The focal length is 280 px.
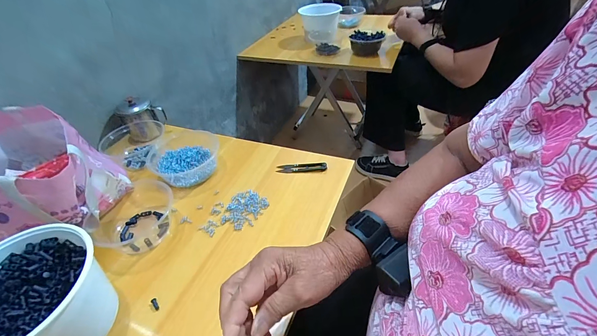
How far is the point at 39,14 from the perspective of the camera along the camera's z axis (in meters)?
0.545

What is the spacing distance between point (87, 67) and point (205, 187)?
1.323ft

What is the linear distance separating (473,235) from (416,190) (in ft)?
0.442

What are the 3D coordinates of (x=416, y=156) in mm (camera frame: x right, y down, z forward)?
(594, -56, 1421)

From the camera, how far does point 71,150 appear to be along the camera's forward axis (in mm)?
421

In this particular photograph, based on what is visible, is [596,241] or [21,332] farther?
[21,332]

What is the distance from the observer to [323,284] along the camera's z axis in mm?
277

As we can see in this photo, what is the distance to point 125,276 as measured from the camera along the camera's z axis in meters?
0.439

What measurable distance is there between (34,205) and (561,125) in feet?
1.935

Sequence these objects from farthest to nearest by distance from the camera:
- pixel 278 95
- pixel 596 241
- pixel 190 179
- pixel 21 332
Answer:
pixel 278 95 > pixel 190 179 > pixel 21 332 > pixel 596 241

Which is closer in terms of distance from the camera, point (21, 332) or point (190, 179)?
point (21, 332)

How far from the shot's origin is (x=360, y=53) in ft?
3.192

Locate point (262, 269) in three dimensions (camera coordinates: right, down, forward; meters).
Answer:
(-0.034, 0.096, 0.268)

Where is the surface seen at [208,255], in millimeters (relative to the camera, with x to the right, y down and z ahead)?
(-145, 141, 457)

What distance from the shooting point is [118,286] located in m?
0.430

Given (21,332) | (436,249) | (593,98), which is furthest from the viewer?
(21,332)

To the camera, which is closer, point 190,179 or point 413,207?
point 413,207

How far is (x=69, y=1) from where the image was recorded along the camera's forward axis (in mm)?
582

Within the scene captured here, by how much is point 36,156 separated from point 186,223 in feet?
1.105

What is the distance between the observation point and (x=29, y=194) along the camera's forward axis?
1.280 feet

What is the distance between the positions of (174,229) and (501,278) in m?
0.472

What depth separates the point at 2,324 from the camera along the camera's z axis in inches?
12.41

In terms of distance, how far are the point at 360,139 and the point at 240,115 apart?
0.595m
